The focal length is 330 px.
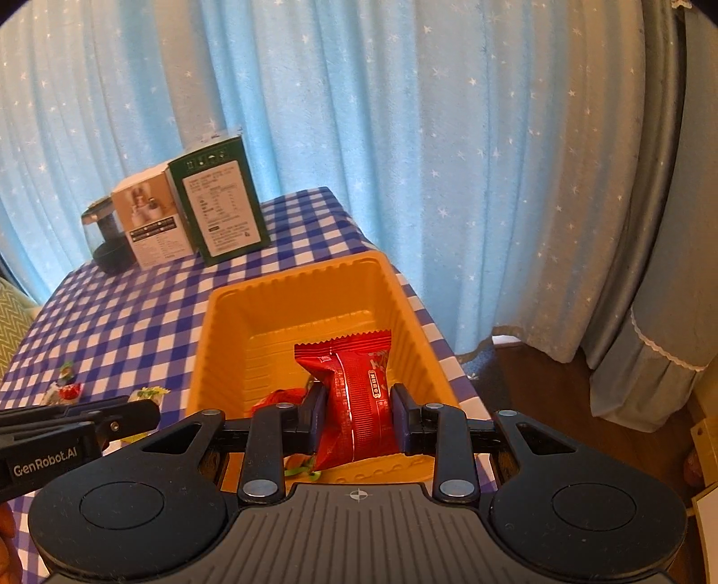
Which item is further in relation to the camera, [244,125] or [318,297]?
[244,125]

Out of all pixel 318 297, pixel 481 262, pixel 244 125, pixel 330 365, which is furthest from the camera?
pixel 481 262

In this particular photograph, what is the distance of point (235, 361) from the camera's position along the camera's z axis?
357 millimetres

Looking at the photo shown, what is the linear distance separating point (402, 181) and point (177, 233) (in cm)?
55.9

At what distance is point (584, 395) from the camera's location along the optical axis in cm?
105.9

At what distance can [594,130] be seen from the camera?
0.67 meters

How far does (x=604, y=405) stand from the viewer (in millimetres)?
953

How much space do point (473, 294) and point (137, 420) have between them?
3.282ft

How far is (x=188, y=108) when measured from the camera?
0.60 metres

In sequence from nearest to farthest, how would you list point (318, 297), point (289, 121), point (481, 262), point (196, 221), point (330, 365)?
1. point (330, 365)
2. point (318, 297)
3. point (196, 221)
4. point (289, 121)
5. point (481, 262)

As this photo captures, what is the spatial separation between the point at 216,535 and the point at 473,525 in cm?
4.3

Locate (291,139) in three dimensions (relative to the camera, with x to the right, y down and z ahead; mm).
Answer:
(-156, -408, 716)

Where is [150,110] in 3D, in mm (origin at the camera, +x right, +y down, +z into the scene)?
(-576, -556, 680)

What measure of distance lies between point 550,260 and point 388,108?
734 mm

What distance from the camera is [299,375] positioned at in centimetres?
35.5

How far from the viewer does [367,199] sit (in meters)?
0.88

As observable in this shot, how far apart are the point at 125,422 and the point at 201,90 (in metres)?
0.75

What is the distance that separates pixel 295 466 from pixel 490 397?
3.440ft

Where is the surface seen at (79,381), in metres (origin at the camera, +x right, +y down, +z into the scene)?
(-0.432, 0.110, 0.381)

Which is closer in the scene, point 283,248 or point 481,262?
point 283,248

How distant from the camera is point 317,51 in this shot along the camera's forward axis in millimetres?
576

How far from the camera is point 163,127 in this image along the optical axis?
73.2 centimetres

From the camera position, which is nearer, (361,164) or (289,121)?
(289,121)
